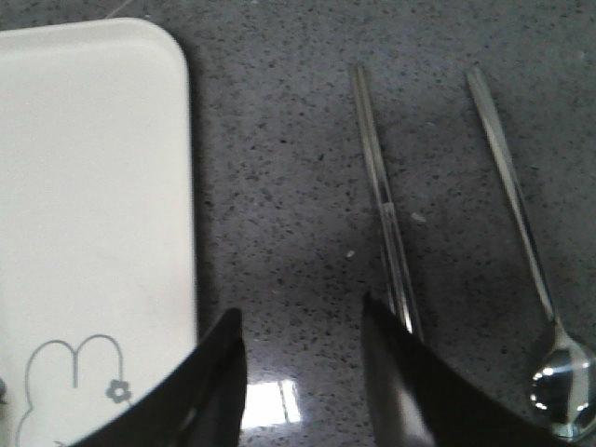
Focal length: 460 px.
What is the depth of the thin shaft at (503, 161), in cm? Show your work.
Real size ≈ 13.1 cm
Endpoints: (473, 68), (557, 323)
Size in pixels = √((557 − 473)² + (323 − 68)²) = 268 px
Depth = focal length × real size ÷ size in pixels = 460 × 13.1 ÷ 268 = 22.5 cm
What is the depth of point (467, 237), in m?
0.226
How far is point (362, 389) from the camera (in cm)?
21.6
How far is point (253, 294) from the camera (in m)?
0.226
